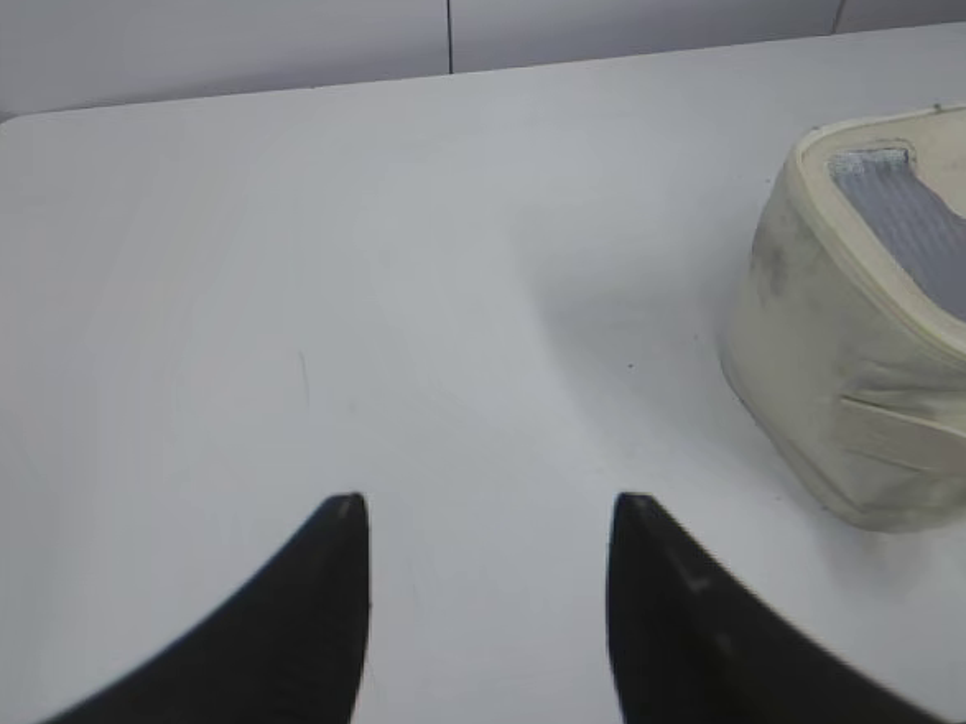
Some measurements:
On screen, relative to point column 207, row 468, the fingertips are lower.
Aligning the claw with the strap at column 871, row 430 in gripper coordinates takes 174 mm right and 94 mm down.
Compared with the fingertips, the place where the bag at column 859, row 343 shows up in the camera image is higher.
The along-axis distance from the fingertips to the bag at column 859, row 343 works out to 222 mm.
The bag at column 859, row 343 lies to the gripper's right.
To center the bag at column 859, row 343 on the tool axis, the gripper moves 161 mm right and 52 mm down.
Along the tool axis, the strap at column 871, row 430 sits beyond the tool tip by 224 mm.
